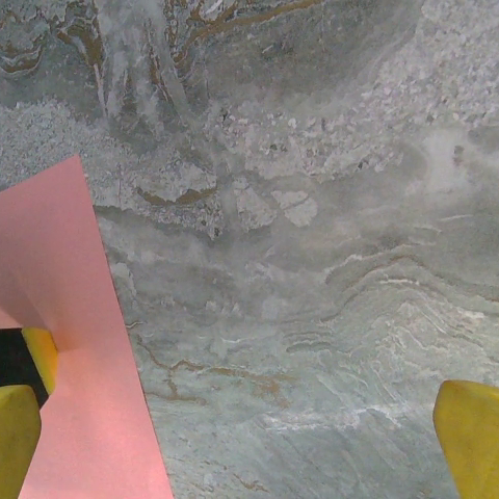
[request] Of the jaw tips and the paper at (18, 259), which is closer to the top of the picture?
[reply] The paper at (18, 259) is closer to the top edge than the jaw tips.
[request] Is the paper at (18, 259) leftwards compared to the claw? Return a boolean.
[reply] true
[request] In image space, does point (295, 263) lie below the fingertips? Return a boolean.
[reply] False.
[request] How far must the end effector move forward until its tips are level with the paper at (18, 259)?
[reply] The paper at (18, 259) is 5.3 inches ahead.
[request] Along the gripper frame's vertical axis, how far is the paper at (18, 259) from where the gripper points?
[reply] You'd move 1.2 inches down.
